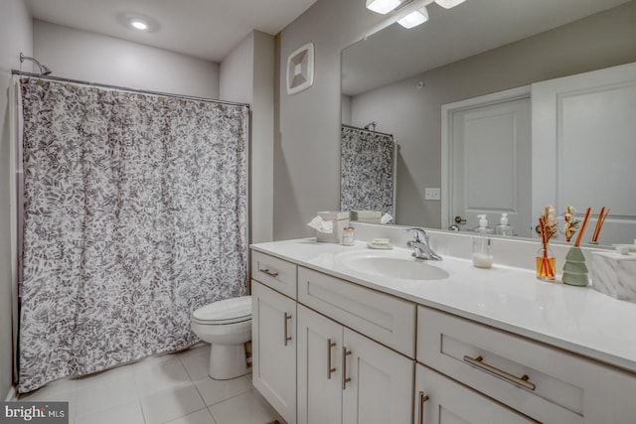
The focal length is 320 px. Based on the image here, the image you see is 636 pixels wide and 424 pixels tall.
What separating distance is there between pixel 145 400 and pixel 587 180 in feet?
7.67

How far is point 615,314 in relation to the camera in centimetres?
74

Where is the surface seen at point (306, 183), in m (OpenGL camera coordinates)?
(-0.08, 0.20, -2.23)

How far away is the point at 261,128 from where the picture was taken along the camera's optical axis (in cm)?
254

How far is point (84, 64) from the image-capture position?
8.18 ft

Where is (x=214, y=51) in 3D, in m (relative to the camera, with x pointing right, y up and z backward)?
(-0.93, 1.45, -2.86)

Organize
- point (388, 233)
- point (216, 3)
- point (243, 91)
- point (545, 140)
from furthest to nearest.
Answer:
point (243, 91), point (216, 3), point (388, 233), point (545, 140)

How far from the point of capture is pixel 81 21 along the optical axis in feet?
7.68

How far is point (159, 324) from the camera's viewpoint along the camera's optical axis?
221cm

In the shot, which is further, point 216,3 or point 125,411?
point 216,3

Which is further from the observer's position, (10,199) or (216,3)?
(216,3)

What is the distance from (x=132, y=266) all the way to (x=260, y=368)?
1142 millimetres

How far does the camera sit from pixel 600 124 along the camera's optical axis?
3.39 ft

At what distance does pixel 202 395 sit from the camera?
6.06ft

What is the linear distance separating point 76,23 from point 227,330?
8.22 feet

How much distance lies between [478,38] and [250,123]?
169 cm

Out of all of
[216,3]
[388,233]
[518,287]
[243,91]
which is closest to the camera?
[518,287]

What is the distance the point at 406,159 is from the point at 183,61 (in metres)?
2.42

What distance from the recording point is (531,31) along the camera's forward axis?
1182 millimetres

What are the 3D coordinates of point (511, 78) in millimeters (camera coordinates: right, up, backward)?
(760, 524, -1250)

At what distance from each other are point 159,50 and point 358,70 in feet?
6.54

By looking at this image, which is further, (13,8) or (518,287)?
(13,8)

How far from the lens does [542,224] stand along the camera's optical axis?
3.52 ft
